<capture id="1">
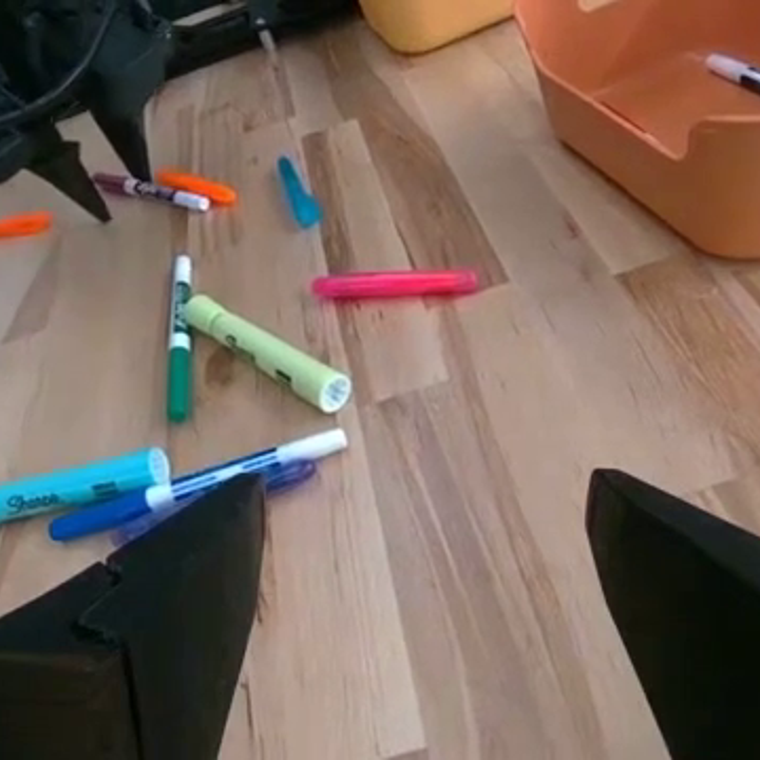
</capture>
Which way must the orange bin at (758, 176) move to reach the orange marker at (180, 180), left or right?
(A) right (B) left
B
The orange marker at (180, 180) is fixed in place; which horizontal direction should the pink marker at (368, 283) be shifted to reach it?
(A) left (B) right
A
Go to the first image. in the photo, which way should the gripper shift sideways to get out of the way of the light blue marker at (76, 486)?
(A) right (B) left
A
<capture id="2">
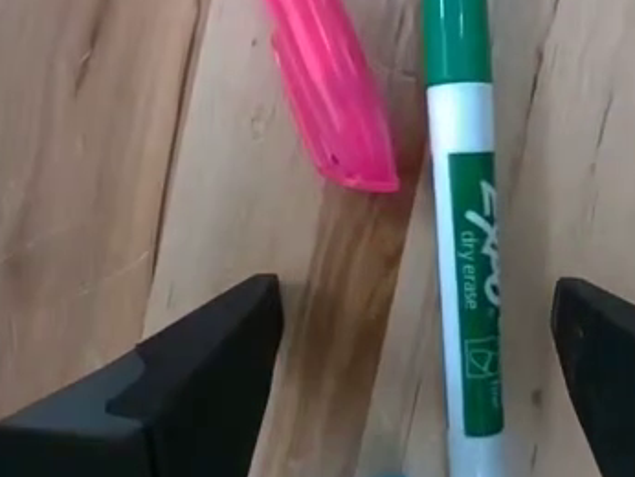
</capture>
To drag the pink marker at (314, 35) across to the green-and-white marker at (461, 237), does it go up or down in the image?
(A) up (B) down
B
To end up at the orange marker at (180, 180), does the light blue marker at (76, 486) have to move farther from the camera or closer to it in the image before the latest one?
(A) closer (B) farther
B
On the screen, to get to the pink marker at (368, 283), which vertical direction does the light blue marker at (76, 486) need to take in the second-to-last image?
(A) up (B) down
A
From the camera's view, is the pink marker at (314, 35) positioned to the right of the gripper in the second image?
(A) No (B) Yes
A
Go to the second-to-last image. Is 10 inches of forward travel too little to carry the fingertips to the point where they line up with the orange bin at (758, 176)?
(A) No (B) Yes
A
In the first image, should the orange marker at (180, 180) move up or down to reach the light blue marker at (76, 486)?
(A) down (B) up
A
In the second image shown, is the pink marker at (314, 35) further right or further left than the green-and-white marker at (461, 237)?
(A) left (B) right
A
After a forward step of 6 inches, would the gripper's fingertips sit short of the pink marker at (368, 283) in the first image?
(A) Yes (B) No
A
